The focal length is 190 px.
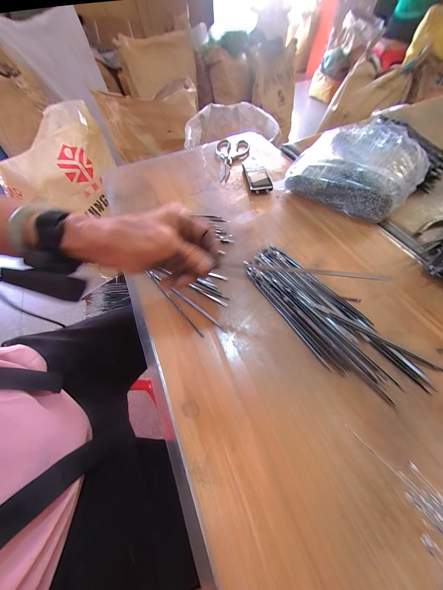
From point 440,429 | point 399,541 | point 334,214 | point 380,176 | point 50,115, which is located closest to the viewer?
point 399,541

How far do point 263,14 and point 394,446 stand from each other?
96.39 inches

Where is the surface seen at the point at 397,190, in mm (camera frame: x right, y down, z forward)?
(315, -186, 342)

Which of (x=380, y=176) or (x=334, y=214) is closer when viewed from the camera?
(x=380, y=176)

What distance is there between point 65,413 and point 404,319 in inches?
20.46

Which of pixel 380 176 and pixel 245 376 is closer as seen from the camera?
pixel 245 376

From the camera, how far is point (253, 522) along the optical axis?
0.19 m

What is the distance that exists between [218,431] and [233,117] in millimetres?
1037

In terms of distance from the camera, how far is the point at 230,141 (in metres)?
0.57

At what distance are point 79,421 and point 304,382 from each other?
33.1 centimetres

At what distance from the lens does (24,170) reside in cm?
55.3

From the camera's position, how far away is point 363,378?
0.794ft

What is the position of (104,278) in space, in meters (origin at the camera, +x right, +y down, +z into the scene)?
(-0.686, -0.094, 1.120)

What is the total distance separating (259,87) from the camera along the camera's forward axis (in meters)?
1.32

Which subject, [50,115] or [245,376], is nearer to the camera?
[245,376]

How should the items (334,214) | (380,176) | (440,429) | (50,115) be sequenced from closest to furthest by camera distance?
1. (440,429)
2. (380,176)
3. (334,214)
4. (50,115)

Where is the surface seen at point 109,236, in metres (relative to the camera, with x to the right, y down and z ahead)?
(-0.108, -0.056, 0.184)

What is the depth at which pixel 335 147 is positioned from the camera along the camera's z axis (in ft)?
1.39

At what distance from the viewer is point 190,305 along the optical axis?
1.009 feet

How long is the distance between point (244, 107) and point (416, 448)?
3.491 feet

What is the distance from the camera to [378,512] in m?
0.18

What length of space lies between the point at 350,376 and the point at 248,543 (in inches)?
7.87

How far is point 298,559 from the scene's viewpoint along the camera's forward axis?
0.17 metres
